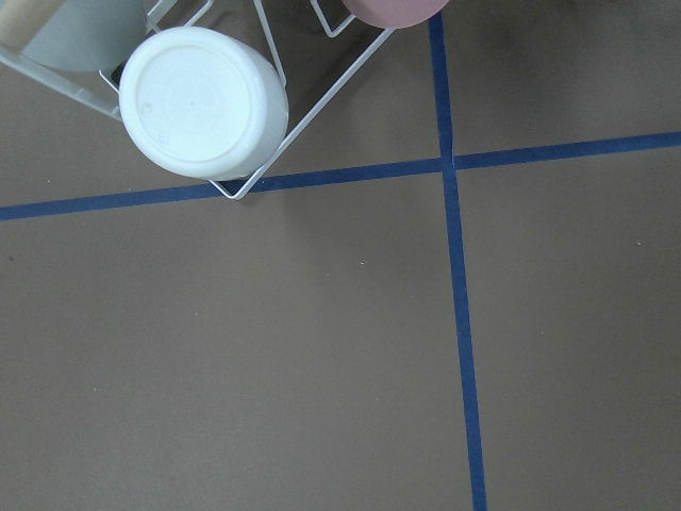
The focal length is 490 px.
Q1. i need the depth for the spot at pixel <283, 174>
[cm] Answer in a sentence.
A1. The spot at pixel <283, 174> has a depth from the camera of 35.2 cm.

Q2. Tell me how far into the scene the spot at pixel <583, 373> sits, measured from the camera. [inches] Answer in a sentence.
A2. From the lens, the spot at pixel <583, 373> is about 13.8 in away.

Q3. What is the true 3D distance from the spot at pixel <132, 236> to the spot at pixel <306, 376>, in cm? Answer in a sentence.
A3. The distance separating the spot at pixel <132, 236> and the spot at pixel <306, 376> is roughly 16.2 cm.

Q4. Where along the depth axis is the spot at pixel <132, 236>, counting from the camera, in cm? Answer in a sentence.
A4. In camera coordinates, the spot at pixel <132, 236> has a depth of 36.0 cm.

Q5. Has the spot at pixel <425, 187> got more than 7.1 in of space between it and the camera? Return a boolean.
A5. True

